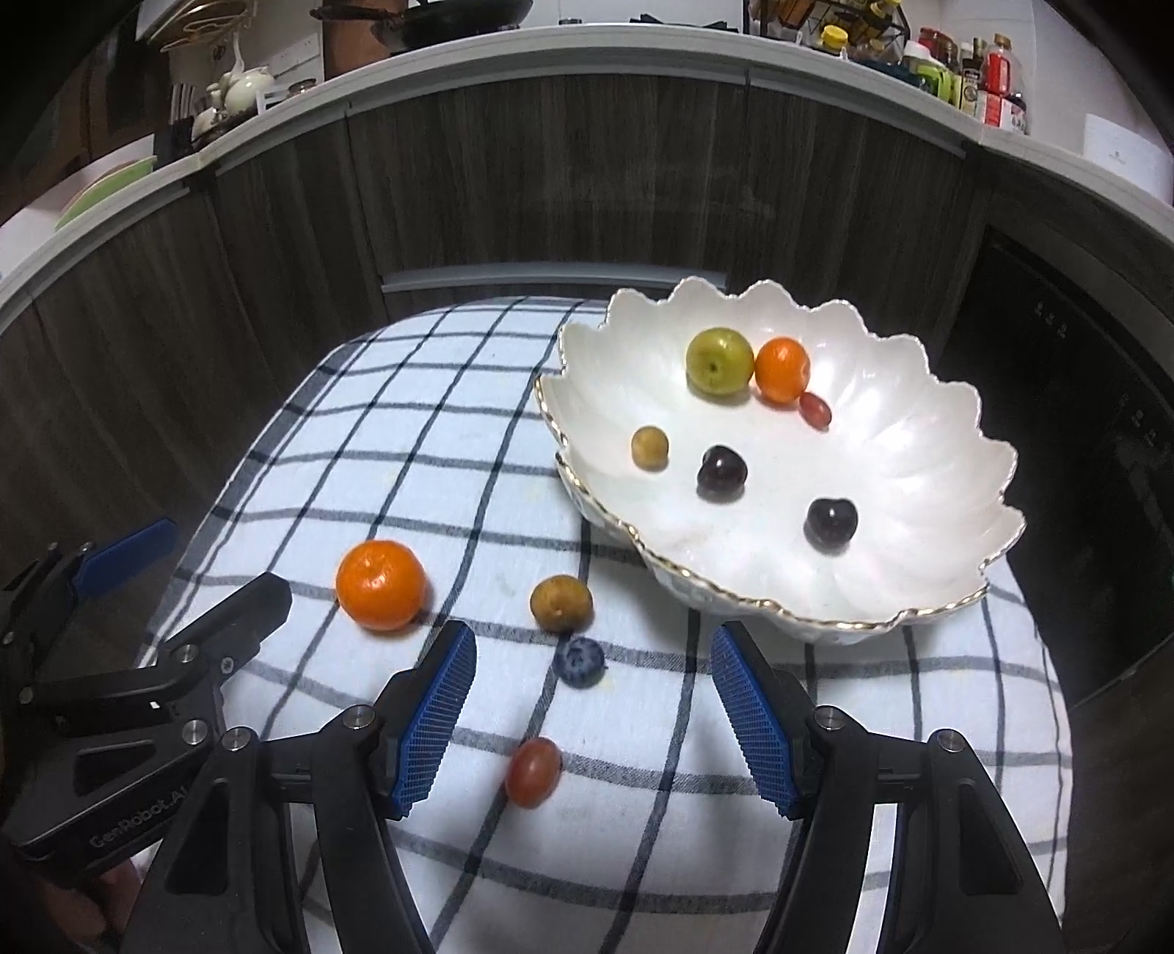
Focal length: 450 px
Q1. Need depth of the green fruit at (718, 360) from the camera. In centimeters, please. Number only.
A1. 27.7

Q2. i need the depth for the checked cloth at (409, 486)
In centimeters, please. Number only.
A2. 26.1

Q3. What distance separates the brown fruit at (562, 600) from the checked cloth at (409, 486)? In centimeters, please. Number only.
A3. 13.2

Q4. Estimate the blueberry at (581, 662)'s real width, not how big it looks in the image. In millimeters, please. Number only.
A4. 23

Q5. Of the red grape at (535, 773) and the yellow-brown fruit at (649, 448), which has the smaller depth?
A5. red grape

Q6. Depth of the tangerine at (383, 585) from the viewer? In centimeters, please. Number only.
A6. 18.4

